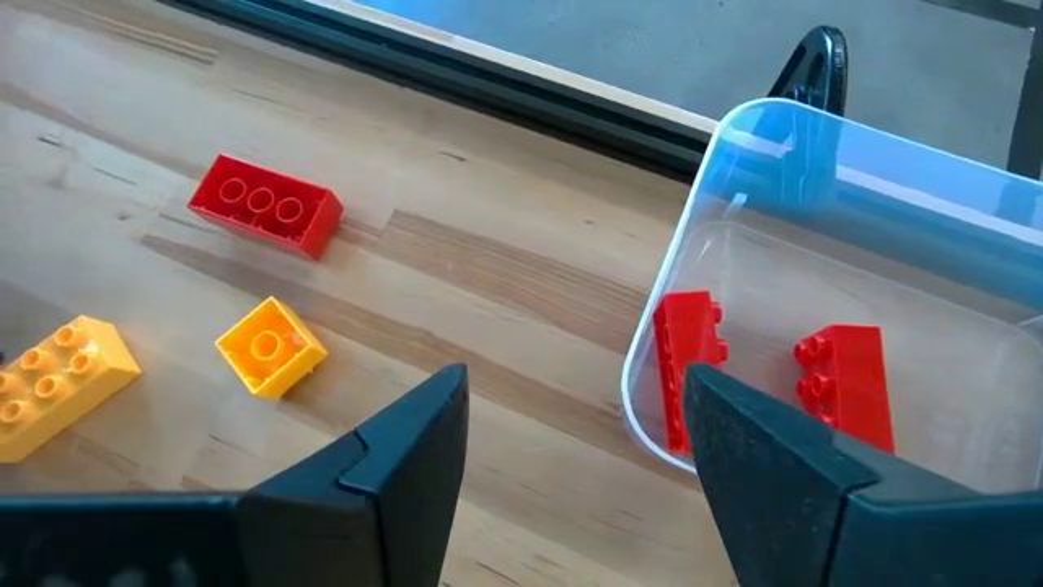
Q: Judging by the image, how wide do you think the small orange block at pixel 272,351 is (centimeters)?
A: The small orange block at pixel 272,351 is approximately 3.4 cm in width.
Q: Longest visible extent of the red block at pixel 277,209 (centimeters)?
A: The longest visible dimension of the red block at pixel 277,209 is 6.8 cm.
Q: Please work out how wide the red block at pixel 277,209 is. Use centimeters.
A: To fit around the red block at pixel 277,209, the fingers should spread 3.3 cm.
